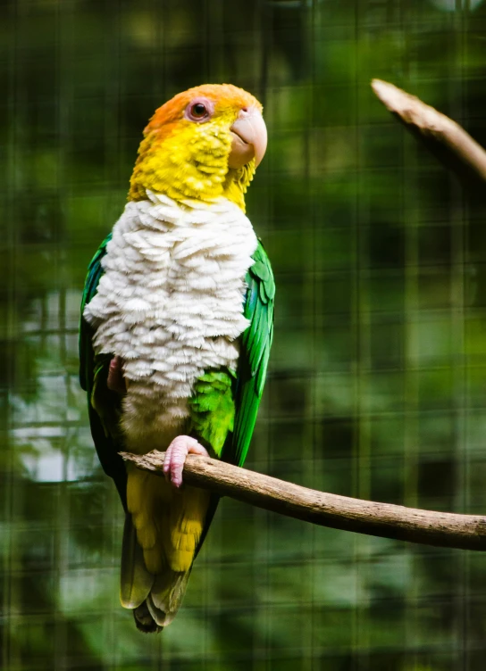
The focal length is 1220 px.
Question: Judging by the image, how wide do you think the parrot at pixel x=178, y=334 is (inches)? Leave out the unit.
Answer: 3.0

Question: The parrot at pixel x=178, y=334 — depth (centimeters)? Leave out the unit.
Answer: 48.3

